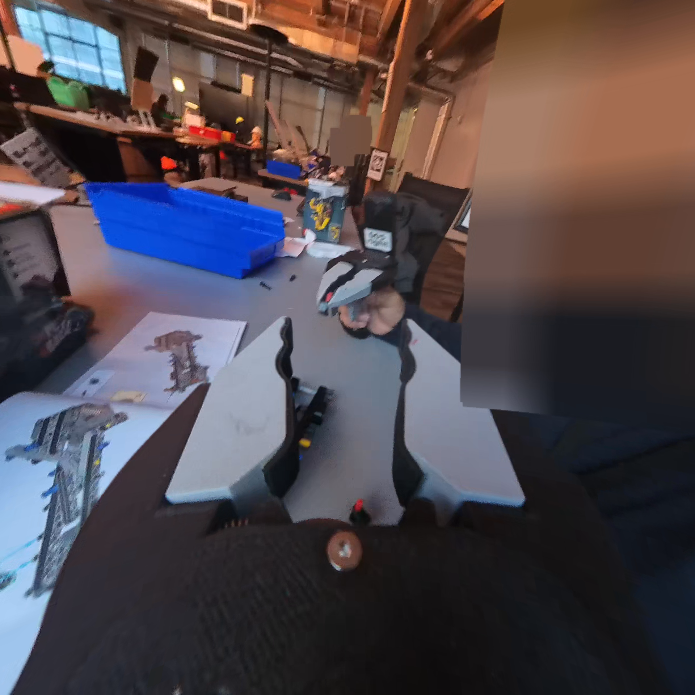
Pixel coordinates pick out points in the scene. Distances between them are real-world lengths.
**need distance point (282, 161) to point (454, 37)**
Around 4199 mm.

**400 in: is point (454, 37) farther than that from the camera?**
No

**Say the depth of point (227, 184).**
Looks like 1484 mm.

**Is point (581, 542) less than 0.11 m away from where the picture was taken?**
Yes

